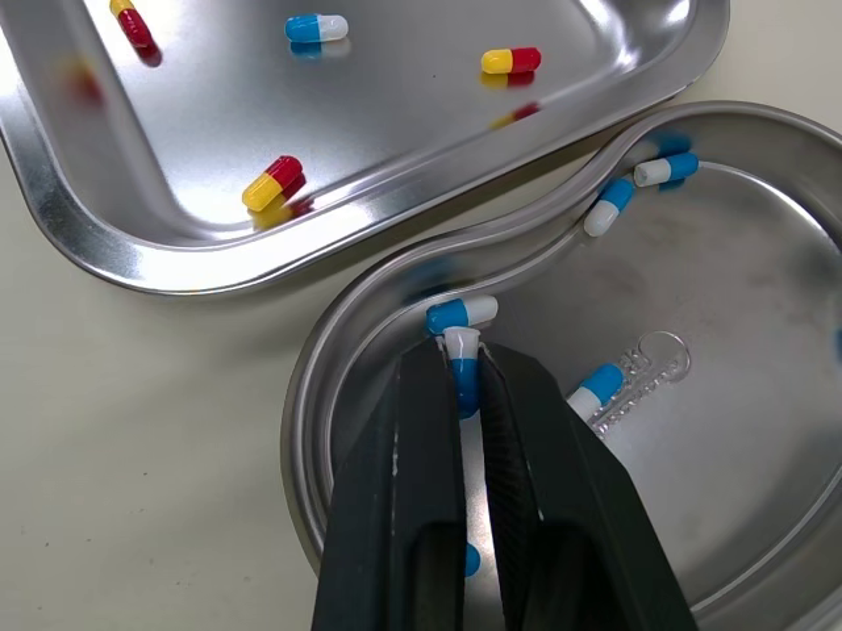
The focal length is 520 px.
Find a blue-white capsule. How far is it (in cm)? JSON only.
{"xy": [311, 26], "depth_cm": 16.6}
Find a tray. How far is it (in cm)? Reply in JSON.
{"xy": [136, 170], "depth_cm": 15.1}
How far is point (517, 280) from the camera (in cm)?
14.7
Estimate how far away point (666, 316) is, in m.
0.147
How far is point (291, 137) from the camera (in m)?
0.163
